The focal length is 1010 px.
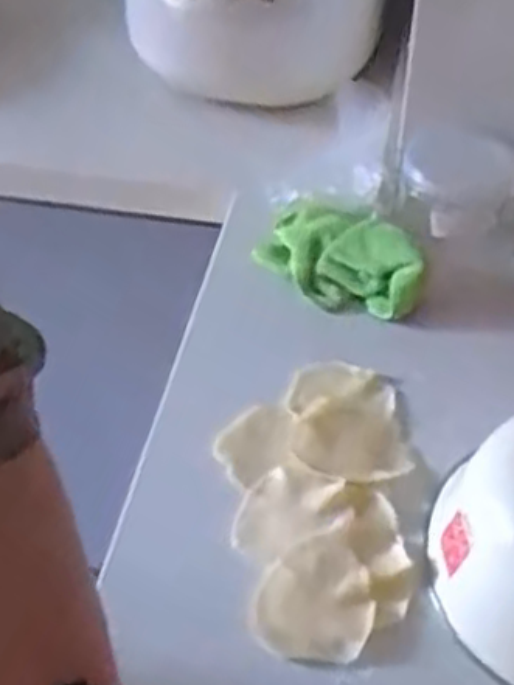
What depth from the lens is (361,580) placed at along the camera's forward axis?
60.0 centimetres

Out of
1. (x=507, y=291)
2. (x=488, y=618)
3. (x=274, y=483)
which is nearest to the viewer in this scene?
(x=488, y=618)

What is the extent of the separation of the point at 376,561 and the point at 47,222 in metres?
0.525

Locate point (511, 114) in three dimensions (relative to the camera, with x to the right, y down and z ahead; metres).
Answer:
(0.260, -0.233, 1.003)

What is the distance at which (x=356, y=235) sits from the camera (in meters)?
0.777

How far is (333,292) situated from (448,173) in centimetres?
17.1

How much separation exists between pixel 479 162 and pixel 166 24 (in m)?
0.324

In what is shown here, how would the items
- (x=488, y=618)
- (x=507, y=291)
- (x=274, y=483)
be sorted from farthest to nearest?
(x=507, y=291)
(x=274, y=483)
(x=488, y=618)

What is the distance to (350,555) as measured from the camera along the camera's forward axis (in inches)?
24.03

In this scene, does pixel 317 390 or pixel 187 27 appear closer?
pixel 317 390

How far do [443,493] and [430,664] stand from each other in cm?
11.2

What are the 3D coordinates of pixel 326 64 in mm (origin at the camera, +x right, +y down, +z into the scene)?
(70, -281, 1004)

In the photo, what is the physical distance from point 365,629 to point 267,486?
0.114 m

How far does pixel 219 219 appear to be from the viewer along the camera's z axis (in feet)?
3.026

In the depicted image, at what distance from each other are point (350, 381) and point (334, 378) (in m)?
0.015

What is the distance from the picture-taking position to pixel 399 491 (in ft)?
2.126

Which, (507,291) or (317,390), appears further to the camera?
(507,291)

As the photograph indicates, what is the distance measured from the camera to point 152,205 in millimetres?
946

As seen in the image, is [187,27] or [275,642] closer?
[275,642]

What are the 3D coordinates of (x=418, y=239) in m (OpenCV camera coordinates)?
(0.123, -0.078, 0.763)

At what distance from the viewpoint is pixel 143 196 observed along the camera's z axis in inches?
37.46

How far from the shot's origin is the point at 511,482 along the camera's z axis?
0.598 m

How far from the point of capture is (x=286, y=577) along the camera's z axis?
60.5cm
